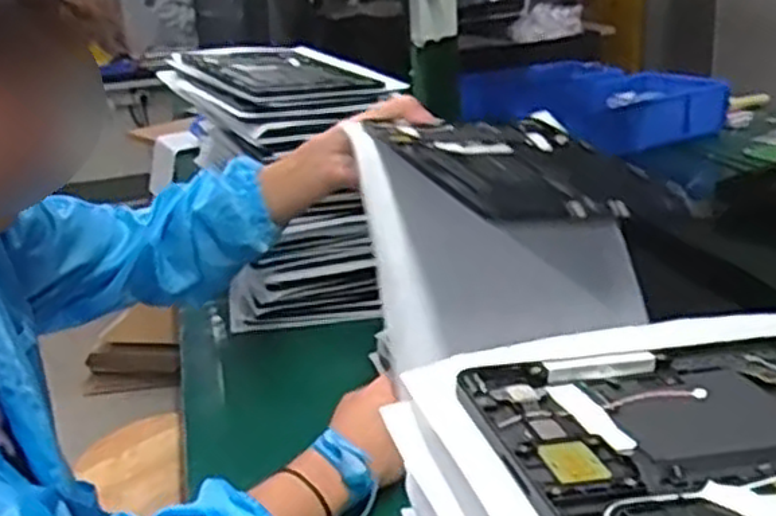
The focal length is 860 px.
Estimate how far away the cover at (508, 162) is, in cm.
64.1
